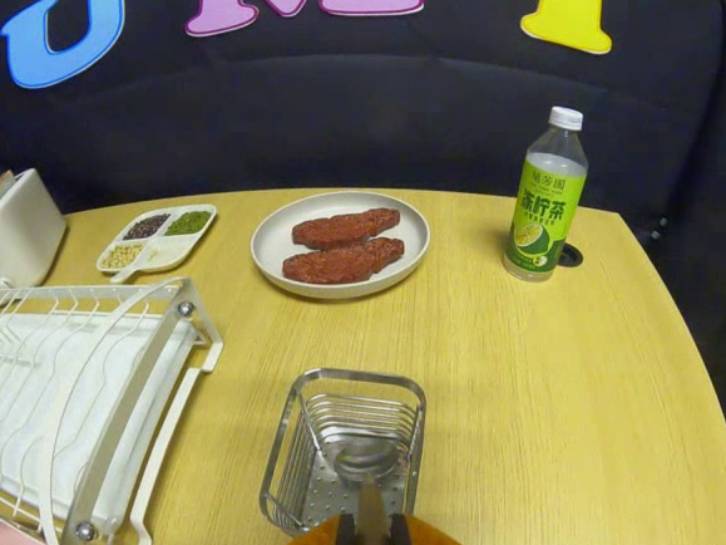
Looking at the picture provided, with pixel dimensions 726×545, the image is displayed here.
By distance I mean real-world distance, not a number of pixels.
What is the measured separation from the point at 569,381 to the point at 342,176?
500 mm

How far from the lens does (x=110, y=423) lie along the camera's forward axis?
20.6 centimetres

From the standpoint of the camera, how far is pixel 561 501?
0.22 metres

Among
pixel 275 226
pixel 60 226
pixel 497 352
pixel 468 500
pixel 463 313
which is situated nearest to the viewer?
pixel 468 500

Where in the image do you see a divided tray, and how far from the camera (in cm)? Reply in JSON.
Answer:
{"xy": [157, 240], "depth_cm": 50.6}

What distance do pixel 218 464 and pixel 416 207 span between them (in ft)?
1.45

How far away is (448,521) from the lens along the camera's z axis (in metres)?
0.22

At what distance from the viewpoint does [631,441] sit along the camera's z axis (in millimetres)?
255

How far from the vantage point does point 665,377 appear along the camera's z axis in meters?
0.30

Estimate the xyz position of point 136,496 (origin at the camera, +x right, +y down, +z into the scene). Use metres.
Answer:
(-0.180, 0.184, 0.235)

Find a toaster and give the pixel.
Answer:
(6,227)

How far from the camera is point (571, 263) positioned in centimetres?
44.5

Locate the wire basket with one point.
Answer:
(344,442)

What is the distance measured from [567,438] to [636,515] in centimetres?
9.3

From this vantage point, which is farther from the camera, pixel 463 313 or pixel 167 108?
pixel 167 108

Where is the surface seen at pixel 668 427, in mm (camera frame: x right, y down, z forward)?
(268, 136, 260)

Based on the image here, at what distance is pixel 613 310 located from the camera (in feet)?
1.25

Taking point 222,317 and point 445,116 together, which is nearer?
point 222,317

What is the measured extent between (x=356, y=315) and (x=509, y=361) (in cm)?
15.0

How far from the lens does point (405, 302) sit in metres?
0.40

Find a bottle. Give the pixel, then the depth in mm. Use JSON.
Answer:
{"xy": [547, 197], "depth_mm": 362}

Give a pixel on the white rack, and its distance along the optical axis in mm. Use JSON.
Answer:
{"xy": [49, 406], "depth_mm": 291}
